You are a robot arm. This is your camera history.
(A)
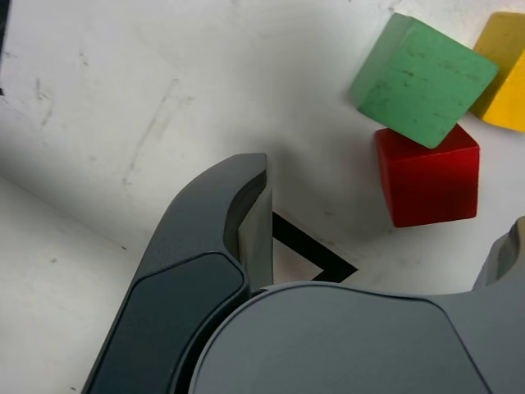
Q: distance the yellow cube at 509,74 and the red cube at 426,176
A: about 49 millimeters
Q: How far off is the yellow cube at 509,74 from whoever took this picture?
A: about 126 millimeters
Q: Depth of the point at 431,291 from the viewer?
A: about 240 millimeters
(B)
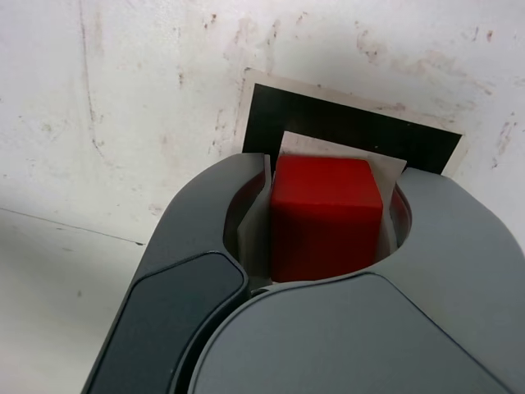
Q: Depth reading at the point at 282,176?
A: about 132 millimeters
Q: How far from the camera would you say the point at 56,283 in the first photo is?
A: about 304 millimeters
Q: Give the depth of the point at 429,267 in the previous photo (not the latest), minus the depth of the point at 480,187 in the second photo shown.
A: 72 millimeters
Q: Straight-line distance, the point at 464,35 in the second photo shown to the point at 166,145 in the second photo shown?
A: about 140 millimeters
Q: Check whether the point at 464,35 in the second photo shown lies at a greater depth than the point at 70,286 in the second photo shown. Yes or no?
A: no
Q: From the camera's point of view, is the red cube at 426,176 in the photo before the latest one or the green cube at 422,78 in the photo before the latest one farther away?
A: the red cube
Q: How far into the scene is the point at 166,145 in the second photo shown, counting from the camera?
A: about 165 millimeters
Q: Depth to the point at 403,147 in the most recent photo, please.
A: about 151 millimeters
